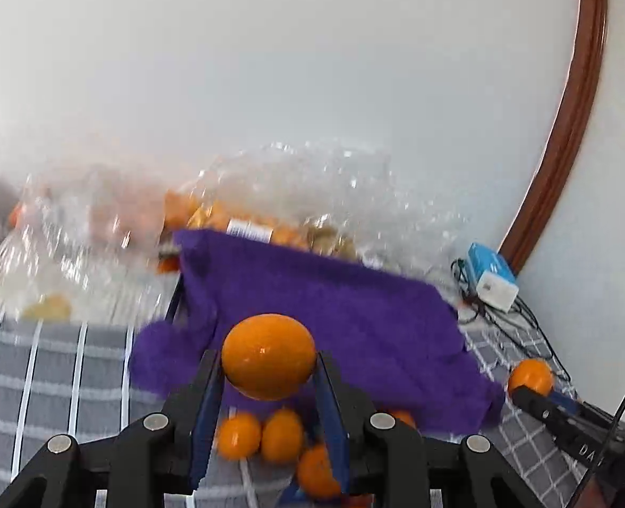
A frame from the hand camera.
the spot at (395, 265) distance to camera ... 47.1 cm
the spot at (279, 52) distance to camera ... 40.2 cm
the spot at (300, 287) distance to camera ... 39.1 cm
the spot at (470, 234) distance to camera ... 67.7 cm
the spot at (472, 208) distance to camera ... 64.2 cm
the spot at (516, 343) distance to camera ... 47.0 cm
